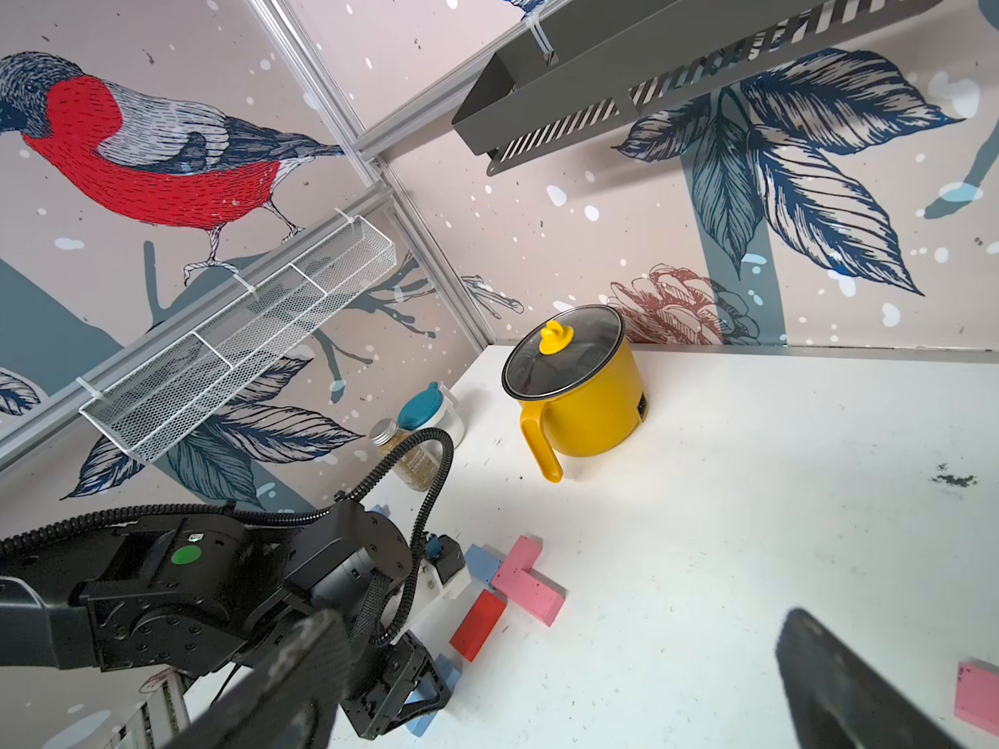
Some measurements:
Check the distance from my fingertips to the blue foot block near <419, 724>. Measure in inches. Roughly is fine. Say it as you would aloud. Seventeen inches
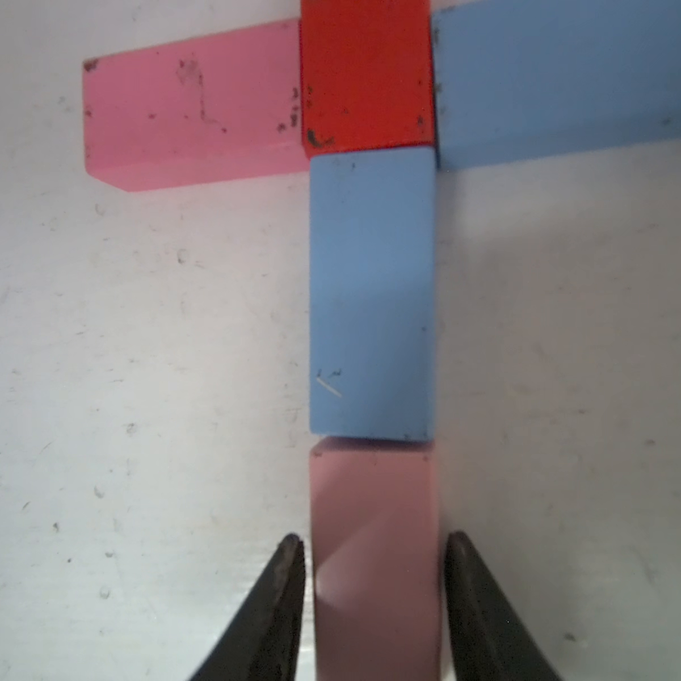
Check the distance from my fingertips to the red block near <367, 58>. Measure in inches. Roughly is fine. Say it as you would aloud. Four inches
